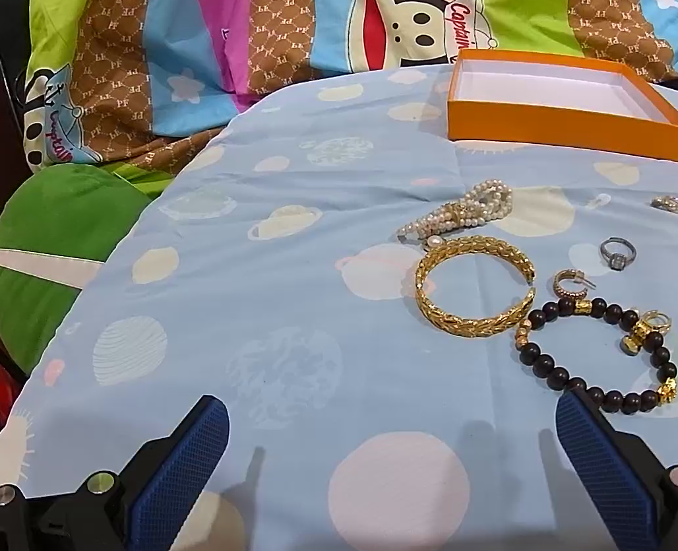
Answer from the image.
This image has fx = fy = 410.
| d(the spot at pixel (516, 233), the orange box seen at (570, 128)) | 126 mm |
| farther object (the spot at pixel (319, 304) | the orange box seen at (570, 128)) | The orange box seen at (570, 128) |
| direct distance the spot at pixel (319, 304)–the spot at pixel (572, 208) | 156 mm |
| real distance the spot at pixel (555, 367) to the spot at pixel (599, 377) | 21 mm |
